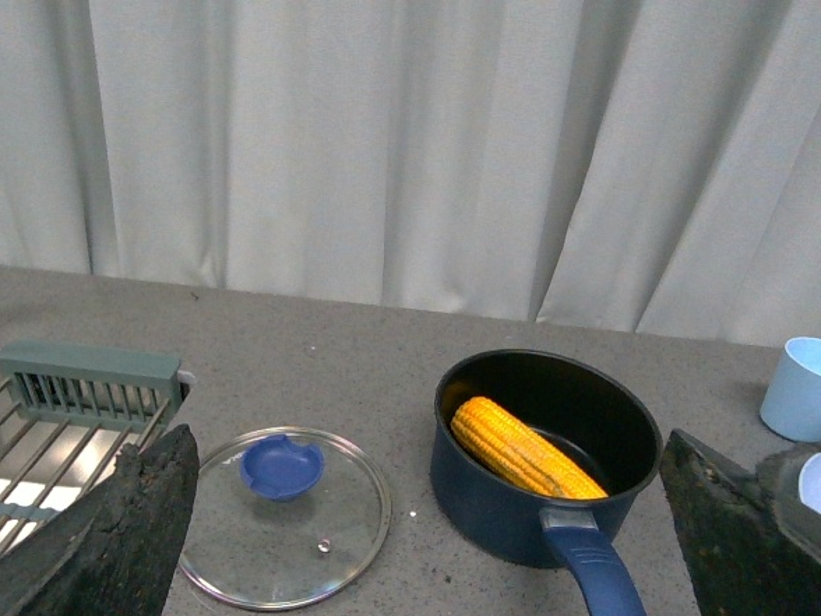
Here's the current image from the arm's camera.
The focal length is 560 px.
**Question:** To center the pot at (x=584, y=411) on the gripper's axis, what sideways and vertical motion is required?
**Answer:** 7.0 inches right / 9.1 inches down.

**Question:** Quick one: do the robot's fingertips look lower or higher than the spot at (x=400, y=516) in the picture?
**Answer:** Higher.

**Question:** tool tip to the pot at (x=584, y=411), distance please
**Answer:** 17.0 inches.

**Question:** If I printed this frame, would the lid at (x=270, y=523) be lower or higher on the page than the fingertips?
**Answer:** Lower.

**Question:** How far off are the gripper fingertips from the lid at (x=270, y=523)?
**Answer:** 14.1 inches.

